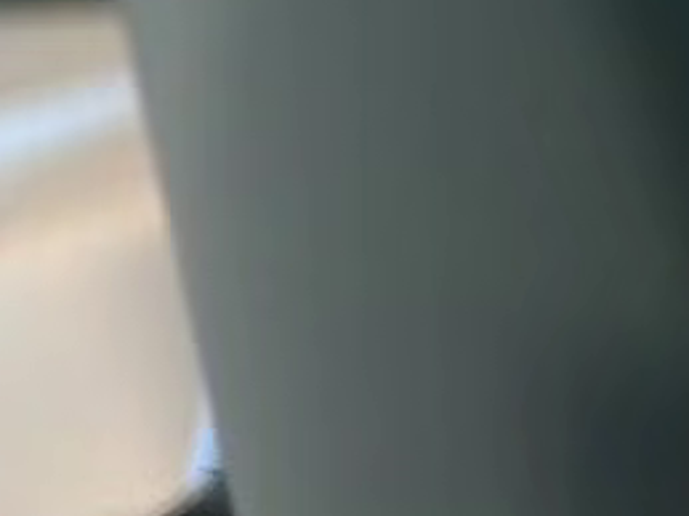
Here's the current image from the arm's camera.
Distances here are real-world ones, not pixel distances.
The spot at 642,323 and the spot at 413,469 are 1.5 cm apart.
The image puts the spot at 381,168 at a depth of 4.8 cm.
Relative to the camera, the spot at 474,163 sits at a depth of 4.5 cm.
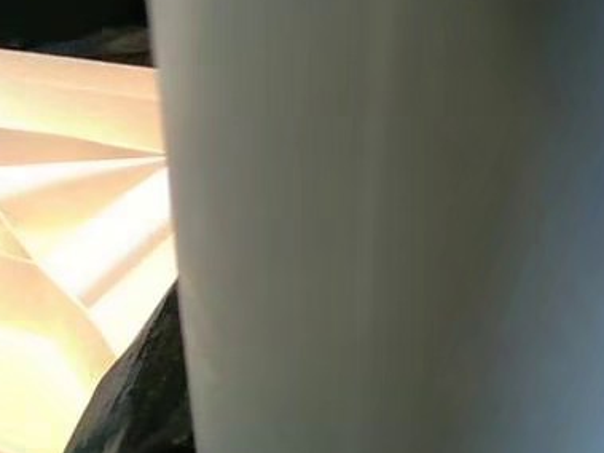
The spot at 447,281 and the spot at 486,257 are 0.4 cm apart.
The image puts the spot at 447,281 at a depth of 5.2 cm.
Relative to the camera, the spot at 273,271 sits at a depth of 5.8 cm.
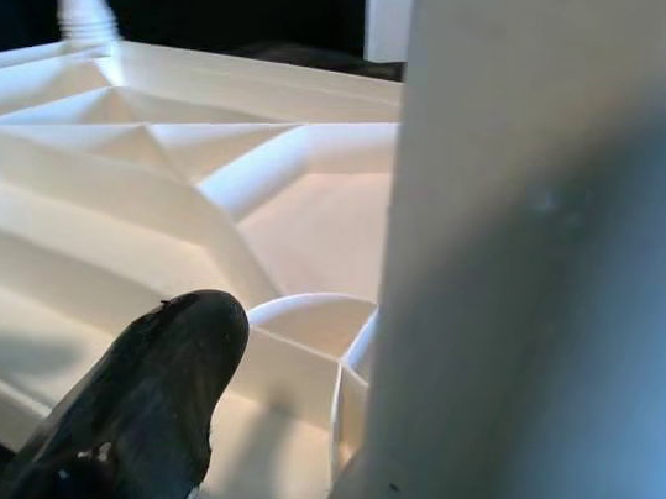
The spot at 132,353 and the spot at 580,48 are 6.4 cm apart.
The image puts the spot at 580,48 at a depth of 3.4 cm.
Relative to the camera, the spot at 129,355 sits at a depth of 7.0 cm.
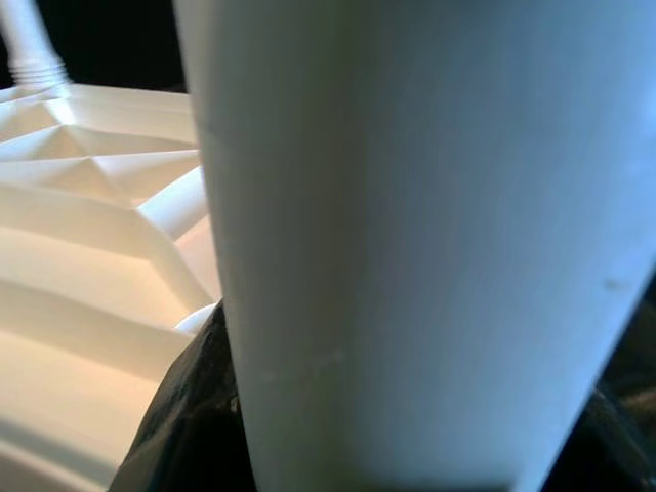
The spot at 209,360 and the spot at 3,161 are 32.6 cm apart.
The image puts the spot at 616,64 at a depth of 3.9 cm.
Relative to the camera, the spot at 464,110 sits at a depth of 3.9 cm.
